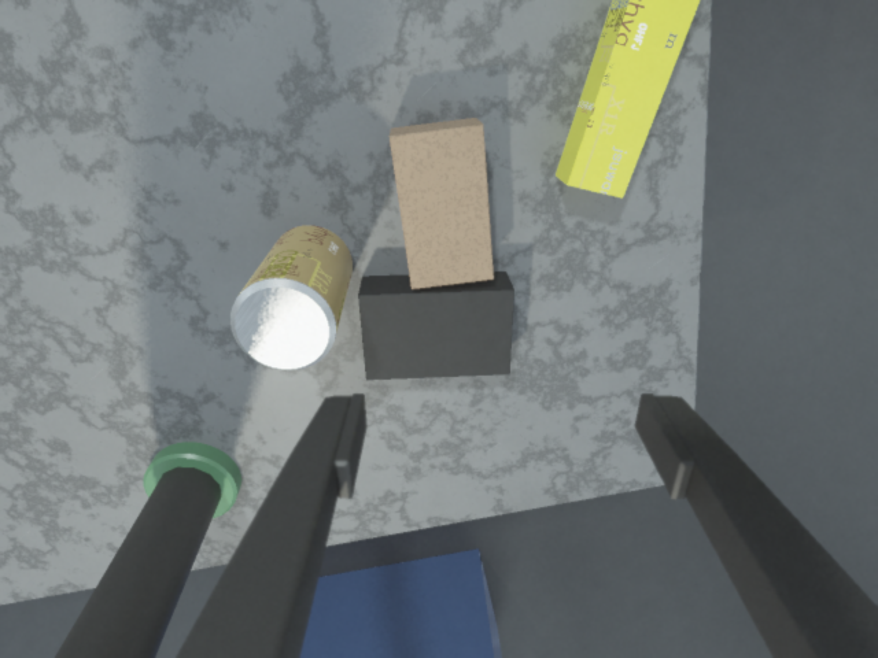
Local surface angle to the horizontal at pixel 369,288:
89 deg
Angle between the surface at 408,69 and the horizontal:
0 deg
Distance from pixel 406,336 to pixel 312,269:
4.4 inches
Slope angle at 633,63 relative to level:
0 deg
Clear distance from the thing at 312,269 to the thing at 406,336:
0.3 inches
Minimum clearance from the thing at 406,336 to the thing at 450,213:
0.2 inches
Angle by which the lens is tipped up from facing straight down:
28 deg
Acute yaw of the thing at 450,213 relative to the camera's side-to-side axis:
84 deg
